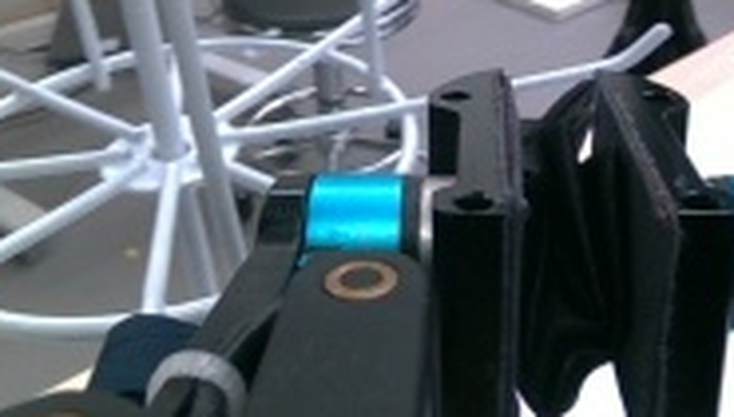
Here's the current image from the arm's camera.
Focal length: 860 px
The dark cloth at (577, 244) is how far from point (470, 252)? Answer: approx. 21mm
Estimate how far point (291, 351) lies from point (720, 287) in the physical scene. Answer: approx. 40mm
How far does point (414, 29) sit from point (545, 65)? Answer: approx. 394mm
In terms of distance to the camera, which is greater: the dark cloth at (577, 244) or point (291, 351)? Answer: the dark cloth at (577, 244)
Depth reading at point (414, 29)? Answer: approx. 2221mm
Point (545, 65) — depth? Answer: approx. 1998mm
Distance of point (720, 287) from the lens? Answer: approx. 78mm
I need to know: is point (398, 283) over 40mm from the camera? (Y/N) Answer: Y
